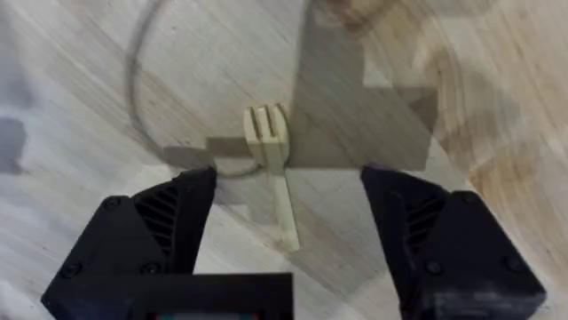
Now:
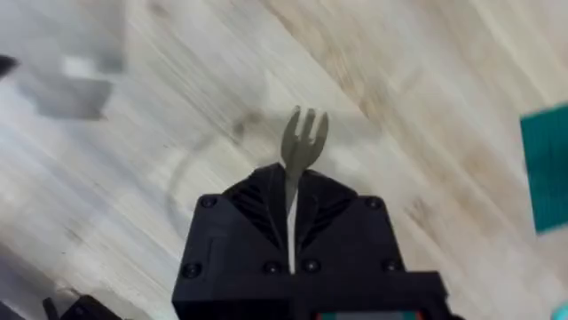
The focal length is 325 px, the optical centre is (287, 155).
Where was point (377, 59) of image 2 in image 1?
[543, 94]
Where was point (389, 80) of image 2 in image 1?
[552, 135]
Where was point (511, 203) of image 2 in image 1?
out of view
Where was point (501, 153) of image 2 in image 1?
out of view
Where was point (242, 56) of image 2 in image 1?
[247, 82]
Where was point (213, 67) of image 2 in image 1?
[191, 100]
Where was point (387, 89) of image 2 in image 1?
[541, 151]
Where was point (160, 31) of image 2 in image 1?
[75, 30]
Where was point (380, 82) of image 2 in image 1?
[531, 138]
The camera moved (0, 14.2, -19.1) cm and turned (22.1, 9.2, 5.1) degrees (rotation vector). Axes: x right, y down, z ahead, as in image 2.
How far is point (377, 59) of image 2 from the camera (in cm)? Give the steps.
Match in image 1: (543, 94)
Lens distortion: small
Without the rotation = (543, 94) rotated by (-22.1, -9.2, -5.1) degrees = (465, 203)
Shift in y = 203 - 59 = 144 px
Pixels from centre = 203 - 155 = 48 px
Depth = (focal length * move down - pixels from centre * move ahead) / shift = (325 * 14.2 - 48 * (-19.1)) / 144 = (4615 - (-916.8)) / 144 = 5531.8 / 144 = 38.4 cm
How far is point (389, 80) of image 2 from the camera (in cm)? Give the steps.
Match in image 1: (552, 135)
Lens distortion: small
Without the rotation = (552, 135) rotated by (-22.1, -9.2, -5.1) degrees = (485, 239)
Shift in y = 239 - 80 = 159 px
Pixels from centre = 239 - 155 = 84 px
Depth = (focal length * move down - pixels from centre * move ahead) / shift = (325 * 14.2 - 84 * (-19.1)) / 159 = (4615 - (-1604.4)) / 159 = 6219.4 / 159 = 39.1 cm
